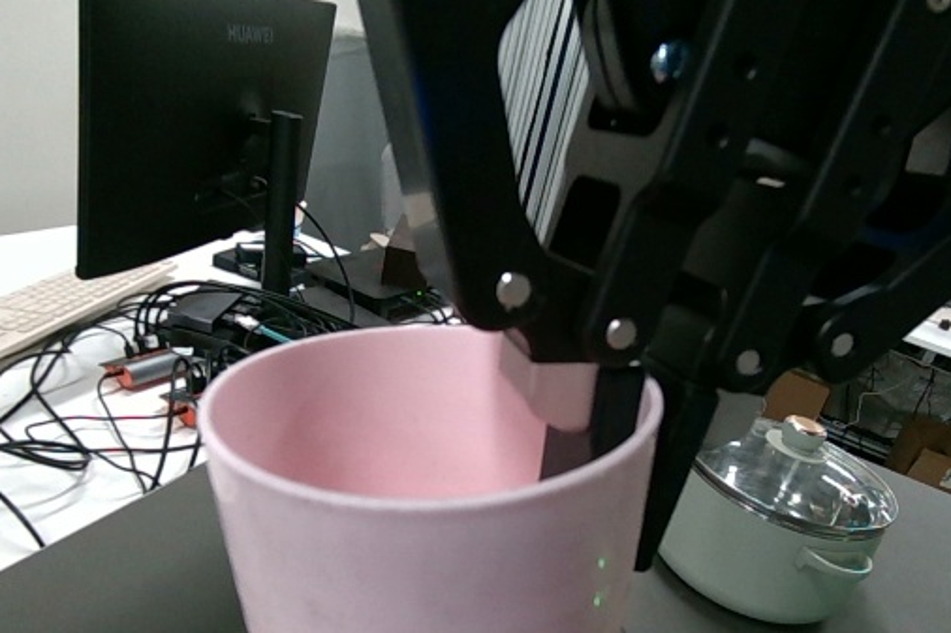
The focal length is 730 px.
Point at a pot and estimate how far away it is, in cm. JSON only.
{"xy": [780, 519], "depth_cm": 70.3}
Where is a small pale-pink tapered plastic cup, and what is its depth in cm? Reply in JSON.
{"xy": [435, 594], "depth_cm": 8.1}
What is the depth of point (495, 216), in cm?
10.6
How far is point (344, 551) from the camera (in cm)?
7.9
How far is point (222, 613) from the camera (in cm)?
62.8
